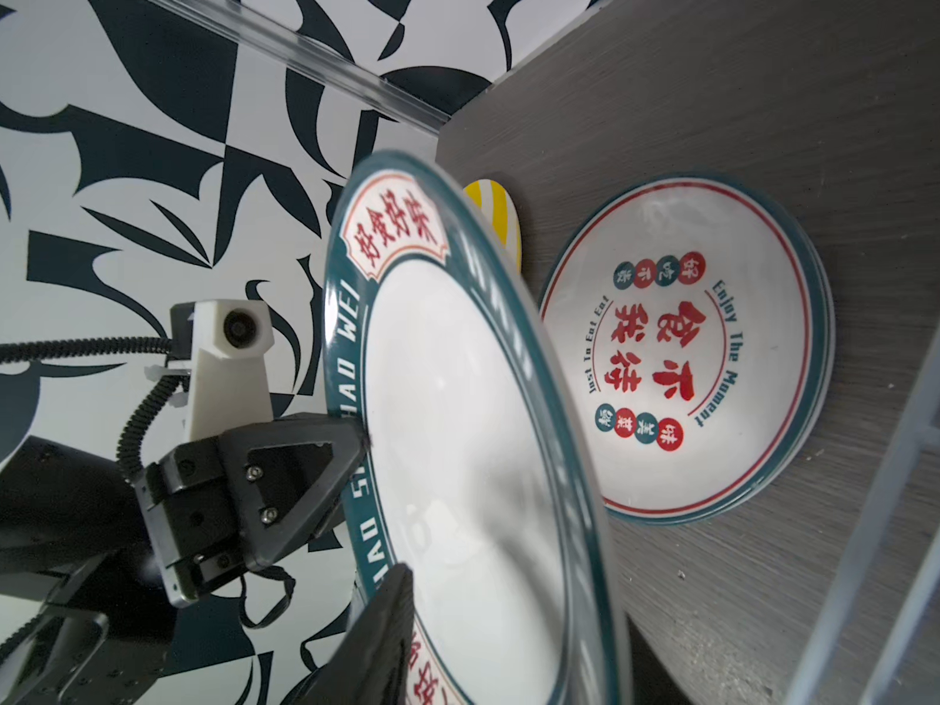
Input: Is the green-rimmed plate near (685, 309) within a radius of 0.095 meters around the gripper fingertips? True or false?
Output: False.
